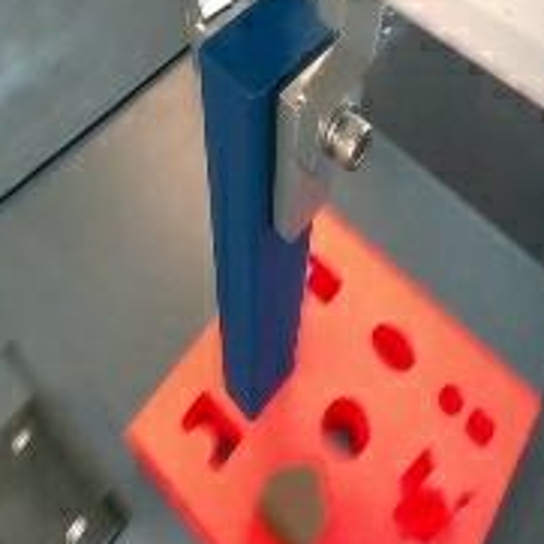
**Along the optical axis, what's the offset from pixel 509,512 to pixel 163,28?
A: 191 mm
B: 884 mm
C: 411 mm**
A

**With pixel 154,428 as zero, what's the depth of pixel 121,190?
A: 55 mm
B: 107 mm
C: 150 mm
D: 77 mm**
C

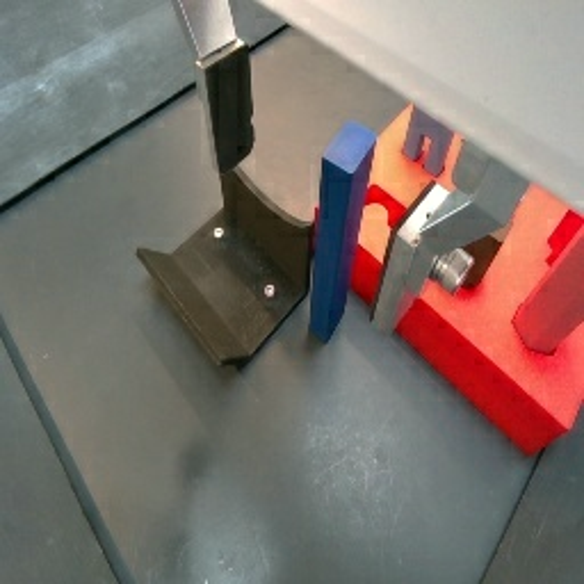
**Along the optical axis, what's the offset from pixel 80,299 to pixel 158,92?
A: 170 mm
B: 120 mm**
B

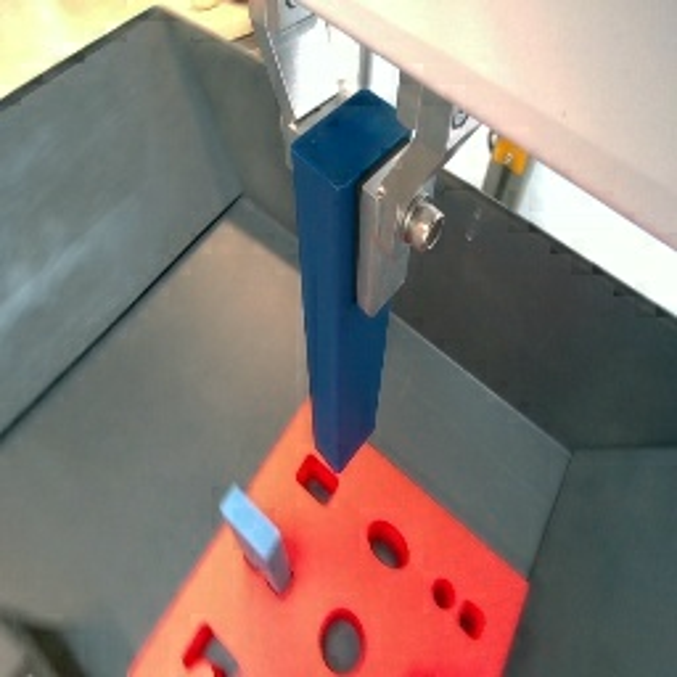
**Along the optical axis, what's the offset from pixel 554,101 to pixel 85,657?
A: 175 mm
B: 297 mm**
B

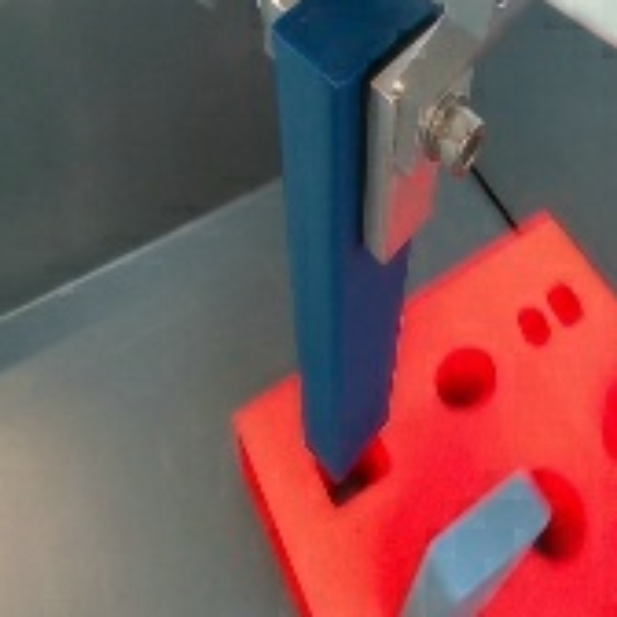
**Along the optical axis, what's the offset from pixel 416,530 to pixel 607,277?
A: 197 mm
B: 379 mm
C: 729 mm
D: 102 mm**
D

